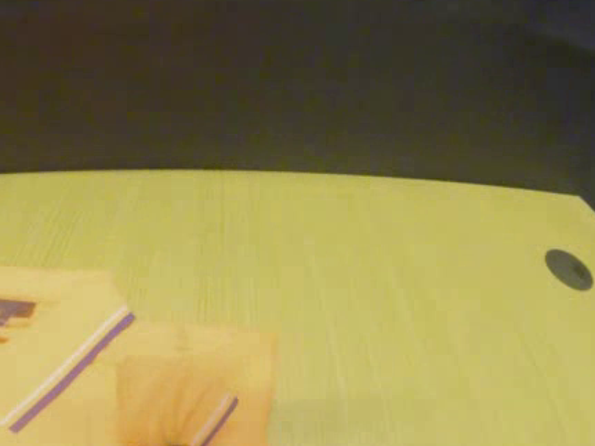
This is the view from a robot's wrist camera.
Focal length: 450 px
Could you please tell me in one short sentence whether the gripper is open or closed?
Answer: No gripper fingers are visible, so I can't tell.
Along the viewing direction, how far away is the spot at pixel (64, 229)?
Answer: About 29.2 centimetres.
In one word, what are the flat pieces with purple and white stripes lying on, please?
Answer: Table
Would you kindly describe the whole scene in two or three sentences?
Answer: A yellow-green table with a faint wood grain fills most of the view, with a dark area beyond its far edge. Flat, orange-yellow pieces with purple and white stripes lie at the lower left. A dark round disc or hole cover is near the right edge of the table.
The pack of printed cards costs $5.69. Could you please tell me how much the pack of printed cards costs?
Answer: $5.69
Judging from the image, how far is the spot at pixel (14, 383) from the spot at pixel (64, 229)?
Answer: About 15.2 centimetres.
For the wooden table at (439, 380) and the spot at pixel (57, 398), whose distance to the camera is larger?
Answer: The wooden table at (439, 380).
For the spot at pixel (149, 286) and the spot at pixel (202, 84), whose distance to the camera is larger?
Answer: The spot at pixel (202, 84).
